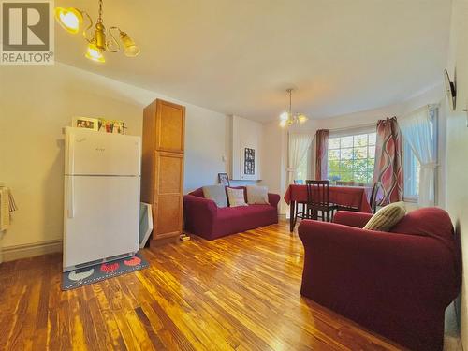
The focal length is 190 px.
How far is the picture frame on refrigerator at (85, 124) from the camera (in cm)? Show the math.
Endpoints: (72, 120), (99, 125)
Actual size ≈ 33.2 cm
Apparent size = √((99 - 72)² + (125 - 120)²) = 27 px
Distance from the camera = focal length · actual size / apparent size = 190 · 33.2 / 27 = 233.6 cm
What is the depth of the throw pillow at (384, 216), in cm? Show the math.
Endpoints: (372, 230), (402, 201)
Actual size ≈ 29.9 cm
Apparent size = √((402 - 372)² + (230 - 201)²) = 42 px
Distance from the camera = focal length · actual size / apparent size = 190 · 29.9 / 42 = 135.3 cm
